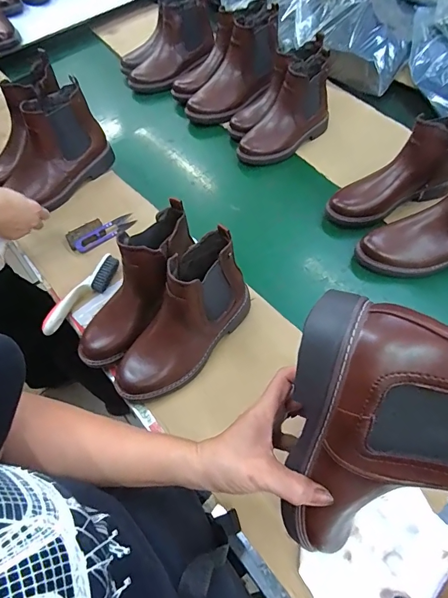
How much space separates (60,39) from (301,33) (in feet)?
2.462

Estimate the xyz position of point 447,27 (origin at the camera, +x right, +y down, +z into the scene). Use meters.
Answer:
(0.517, -0.628, 0.881)

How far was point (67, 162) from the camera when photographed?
74.6 centimetres

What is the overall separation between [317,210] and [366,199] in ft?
0.326

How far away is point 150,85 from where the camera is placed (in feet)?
3.335

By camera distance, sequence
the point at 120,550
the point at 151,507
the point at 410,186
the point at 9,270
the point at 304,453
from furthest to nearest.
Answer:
the point at 9,270, the point at 410,186, the point at 151,507, the point at 304,453, the point at 120,550

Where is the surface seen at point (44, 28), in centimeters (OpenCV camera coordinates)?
(-58.3, -87.9, 124.0)

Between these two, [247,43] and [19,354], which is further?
[247,43]

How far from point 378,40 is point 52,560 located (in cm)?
113.6

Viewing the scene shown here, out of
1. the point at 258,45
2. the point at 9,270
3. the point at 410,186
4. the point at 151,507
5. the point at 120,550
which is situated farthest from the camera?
the point at 258,45

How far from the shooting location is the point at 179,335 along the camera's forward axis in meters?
0.508

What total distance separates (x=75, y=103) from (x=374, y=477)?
0.757 metres

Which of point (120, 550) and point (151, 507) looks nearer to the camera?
point (120, 550)

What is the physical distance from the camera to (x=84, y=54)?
46.82 inches

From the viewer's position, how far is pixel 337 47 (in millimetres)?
942

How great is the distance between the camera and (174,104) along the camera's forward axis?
994 mm

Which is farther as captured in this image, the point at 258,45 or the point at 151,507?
the point at 258,45

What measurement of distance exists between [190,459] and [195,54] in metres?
1.042

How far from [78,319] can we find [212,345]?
0.237 metres

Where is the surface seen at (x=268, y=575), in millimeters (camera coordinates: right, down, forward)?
(51, 314, 434)

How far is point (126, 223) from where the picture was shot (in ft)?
2.385

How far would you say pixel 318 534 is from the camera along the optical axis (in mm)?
341

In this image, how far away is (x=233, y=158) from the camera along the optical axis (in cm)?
86.0
